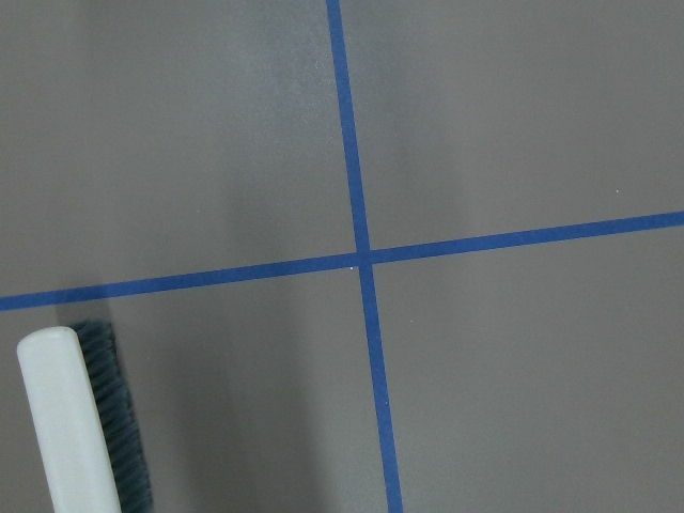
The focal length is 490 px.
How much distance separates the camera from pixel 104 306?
0.36 meters

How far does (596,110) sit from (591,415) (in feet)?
0.71

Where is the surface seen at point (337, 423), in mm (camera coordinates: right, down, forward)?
(-4, 118, 346)

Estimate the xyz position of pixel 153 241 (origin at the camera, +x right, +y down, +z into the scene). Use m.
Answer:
(-0.137, -0.010, 0.357)

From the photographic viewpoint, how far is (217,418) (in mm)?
349

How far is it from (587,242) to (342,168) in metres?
0.18

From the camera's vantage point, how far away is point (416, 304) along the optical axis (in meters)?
0.35

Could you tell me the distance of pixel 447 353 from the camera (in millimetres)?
347

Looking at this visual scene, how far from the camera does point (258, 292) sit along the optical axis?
1.160 ft

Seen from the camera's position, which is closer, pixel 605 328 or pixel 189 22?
pixel 605 328

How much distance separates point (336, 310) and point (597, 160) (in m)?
0.21

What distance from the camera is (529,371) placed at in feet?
1.13

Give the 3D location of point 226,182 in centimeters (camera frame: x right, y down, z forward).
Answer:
(-8.5, -5.3, 35.9)

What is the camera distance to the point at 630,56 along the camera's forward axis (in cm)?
35.6

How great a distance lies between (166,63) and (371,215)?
18.9 cm

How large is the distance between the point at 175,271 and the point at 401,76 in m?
0.22

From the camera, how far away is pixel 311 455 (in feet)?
1.13

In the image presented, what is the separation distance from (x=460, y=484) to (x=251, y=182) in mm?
258

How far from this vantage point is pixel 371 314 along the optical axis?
350 mm
